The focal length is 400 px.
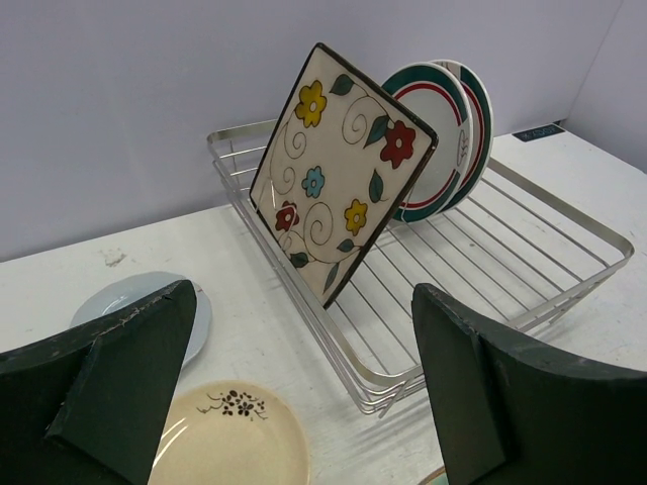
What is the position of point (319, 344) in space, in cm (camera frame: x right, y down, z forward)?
(0.4, 10.2, 41.4)

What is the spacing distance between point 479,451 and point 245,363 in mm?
342

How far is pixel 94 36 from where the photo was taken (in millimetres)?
399

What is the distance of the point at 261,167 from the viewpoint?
1.653 ft

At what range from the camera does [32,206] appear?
1.582 ft

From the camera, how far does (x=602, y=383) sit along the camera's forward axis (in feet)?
0.163

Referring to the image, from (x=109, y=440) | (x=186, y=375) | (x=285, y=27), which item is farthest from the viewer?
(x=285, y=27)

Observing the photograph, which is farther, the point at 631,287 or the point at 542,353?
the point at 631,287

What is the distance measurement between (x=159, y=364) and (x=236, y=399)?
273mm

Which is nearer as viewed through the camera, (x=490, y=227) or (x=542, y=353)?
(x=542, y=353)

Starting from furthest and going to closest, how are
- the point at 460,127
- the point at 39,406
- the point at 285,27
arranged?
the point at 285,27, the point at 460,127, the point at 39,406

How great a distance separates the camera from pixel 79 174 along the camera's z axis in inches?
19.02

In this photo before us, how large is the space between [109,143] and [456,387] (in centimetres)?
49.7

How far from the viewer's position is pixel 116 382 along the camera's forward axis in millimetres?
94

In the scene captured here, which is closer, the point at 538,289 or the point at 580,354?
the point at 580,354

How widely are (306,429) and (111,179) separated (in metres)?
0.386

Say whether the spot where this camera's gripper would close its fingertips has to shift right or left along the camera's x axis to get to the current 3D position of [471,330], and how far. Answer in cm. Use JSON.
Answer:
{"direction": "right", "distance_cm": 4.3}

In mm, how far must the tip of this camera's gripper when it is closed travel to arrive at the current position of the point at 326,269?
261

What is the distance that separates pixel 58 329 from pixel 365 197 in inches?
14.17

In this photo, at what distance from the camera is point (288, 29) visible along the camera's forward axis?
47.9 centimetres

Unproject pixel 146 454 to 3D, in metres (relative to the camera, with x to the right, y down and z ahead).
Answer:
(-0.048, 0.058, 0.111)

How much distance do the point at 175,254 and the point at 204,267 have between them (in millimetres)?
48

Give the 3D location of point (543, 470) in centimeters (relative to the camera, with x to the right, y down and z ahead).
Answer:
(3.9, 3.8, 6.7)

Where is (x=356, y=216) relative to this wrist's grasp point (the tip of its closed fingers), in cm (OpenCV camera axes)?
(4.4, -4.5, 23.1)

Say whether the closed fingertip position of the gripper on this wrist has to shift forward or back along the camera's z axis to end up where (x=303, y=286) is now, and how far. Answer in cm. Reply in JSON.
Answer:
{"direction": "forward", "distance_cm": 24.7}

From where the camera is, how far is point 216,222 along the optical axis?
0.559 metres

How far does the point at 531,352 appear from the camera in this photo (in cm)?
8.0
